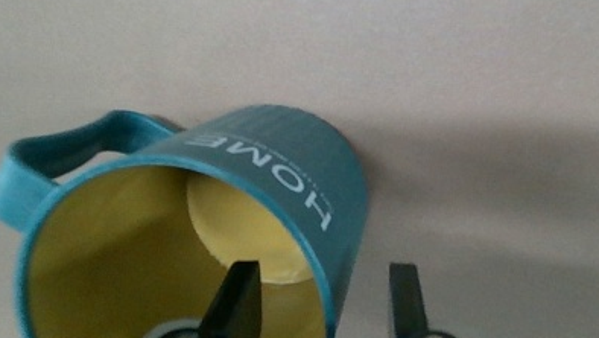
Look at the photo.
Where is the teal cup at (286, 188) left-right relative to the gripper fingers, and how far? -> Left 1.0 centimetres
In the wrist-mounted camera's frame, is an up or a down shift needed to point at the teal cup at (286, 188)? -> Up
